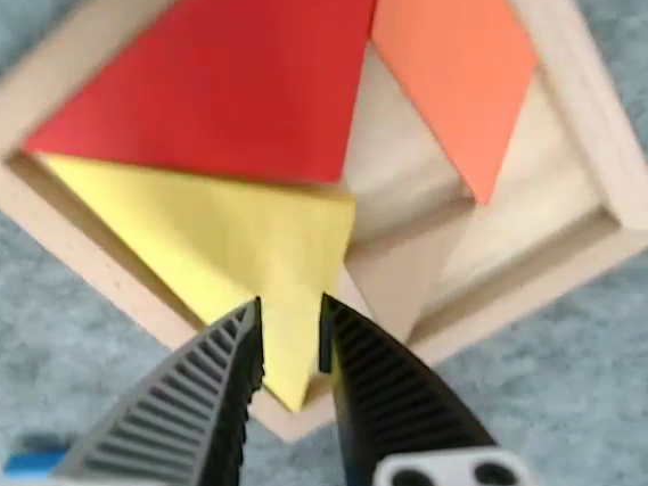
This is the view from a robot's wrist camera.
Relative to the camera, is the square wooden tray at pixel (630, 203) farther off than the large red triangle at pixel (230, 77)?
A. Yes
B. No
A
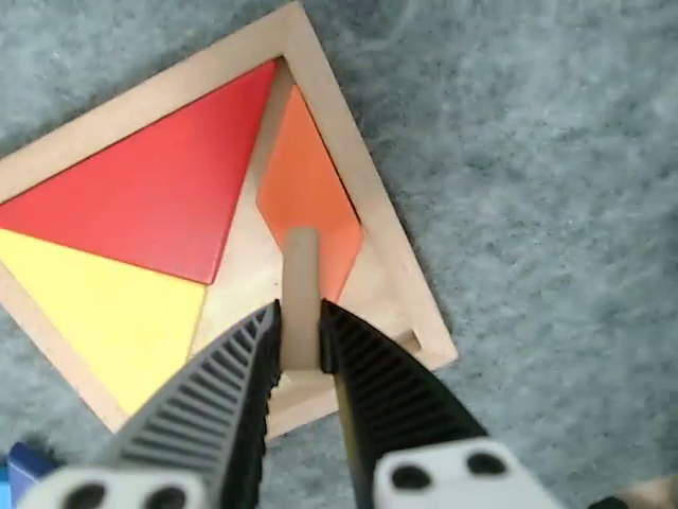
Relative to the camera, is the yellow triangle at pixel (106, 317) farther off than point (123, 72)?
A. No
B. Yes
B
